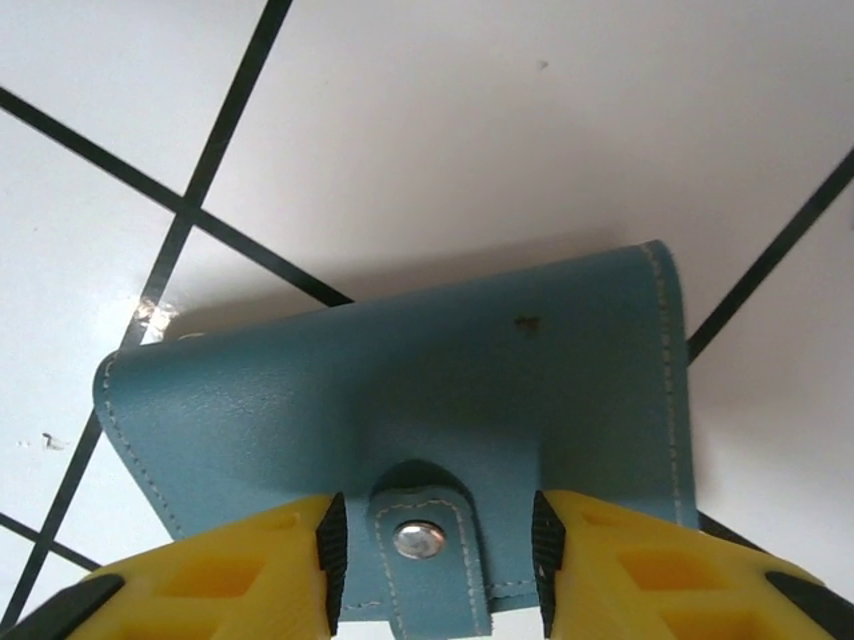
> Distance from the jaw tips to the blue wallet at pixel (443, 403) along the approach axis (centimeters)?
It's 0.9cm.
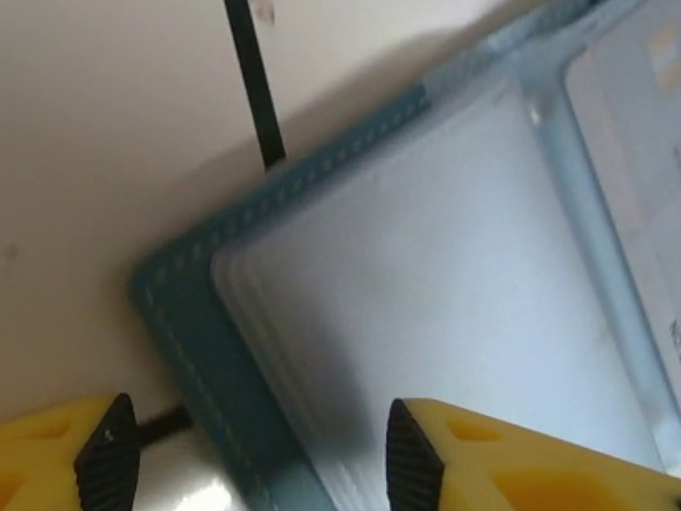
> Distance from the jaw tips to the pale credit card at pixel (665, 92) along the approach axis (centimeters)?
It's 5.7cm.
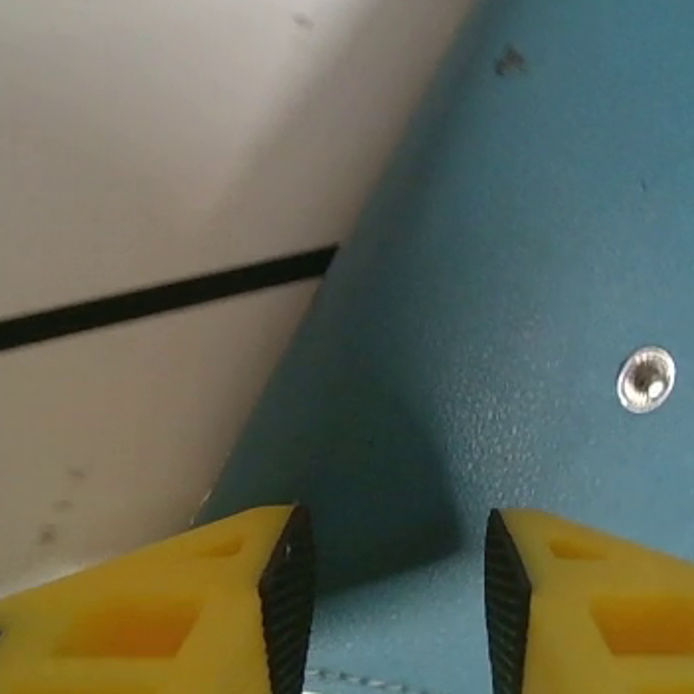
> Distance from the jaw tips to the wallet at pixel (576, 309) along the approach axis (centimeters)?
It's 1.8cm.
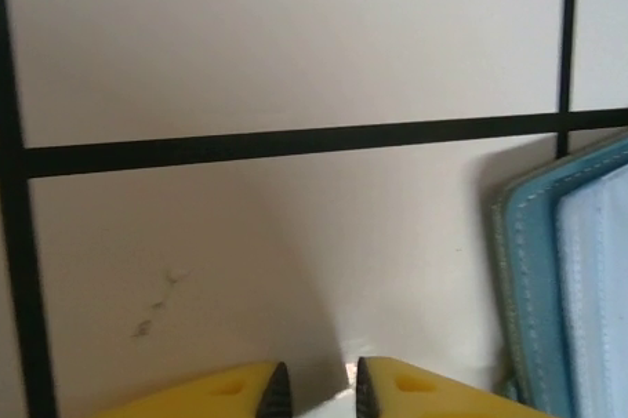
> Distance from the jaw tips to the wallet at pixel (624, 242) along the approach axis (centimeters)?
It's 3.1cm.
